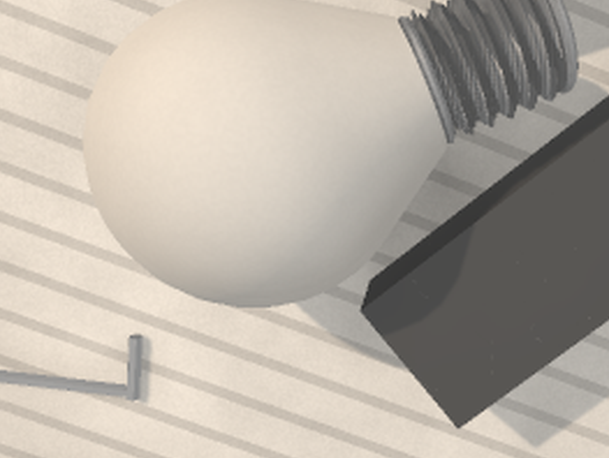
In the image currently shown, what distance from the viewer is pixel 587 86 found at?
118mm

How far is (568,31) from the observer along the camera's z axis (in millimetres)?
81

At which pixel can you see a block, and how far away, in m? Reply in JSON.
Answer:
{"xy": [570, 237], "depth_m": 0.098}

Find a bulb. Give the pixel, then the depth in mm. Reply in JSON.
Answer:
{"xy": [302, 126], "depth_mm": 78}

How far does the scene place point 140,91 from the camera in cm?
8.2

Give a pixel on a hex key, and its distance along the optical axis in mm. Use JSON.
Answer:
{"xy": [70, 382], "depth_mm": 153}

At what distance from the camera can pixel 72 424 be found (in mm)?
158

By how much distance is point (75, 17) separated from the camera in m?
0.14

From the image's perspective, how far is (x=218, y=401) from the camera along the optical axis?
14.9cm
